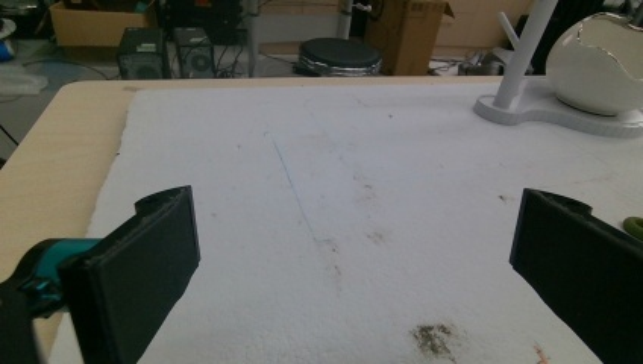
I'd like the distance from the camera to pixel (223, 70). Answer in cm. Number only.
195.8
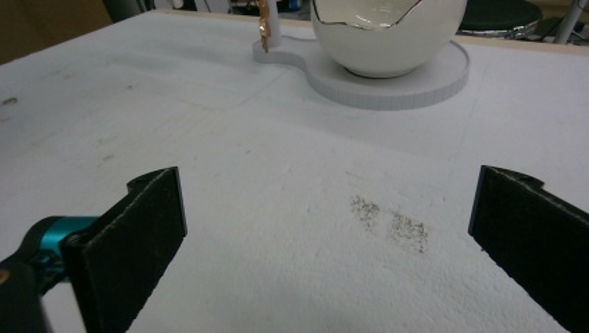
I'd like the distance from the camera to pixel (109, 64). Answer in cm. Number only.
43.9
